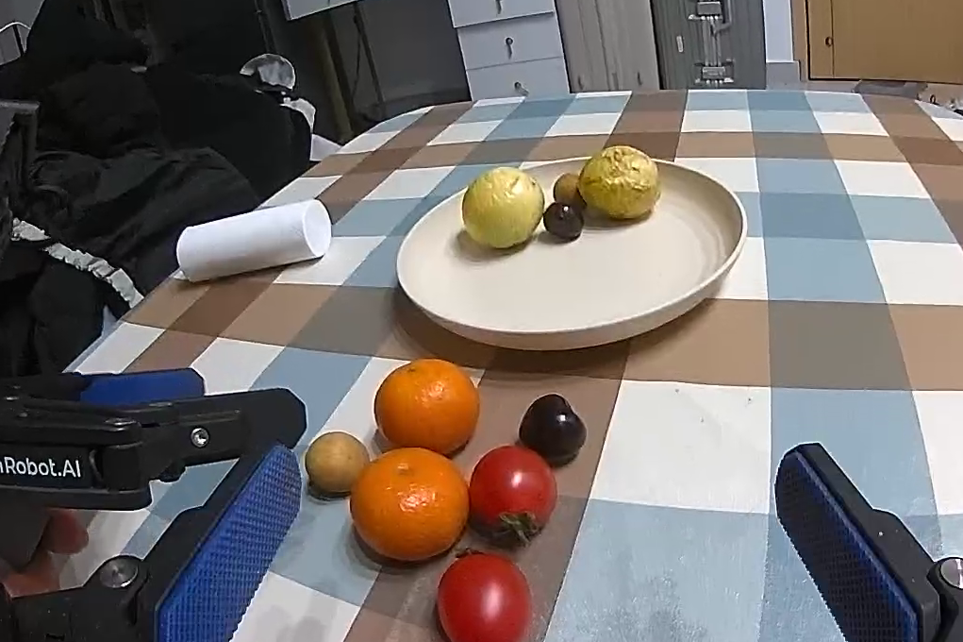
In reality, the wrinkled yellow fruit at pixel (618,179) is 49 mm wide.
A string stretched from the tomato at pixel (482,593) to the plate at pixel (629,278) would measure 198 mm.
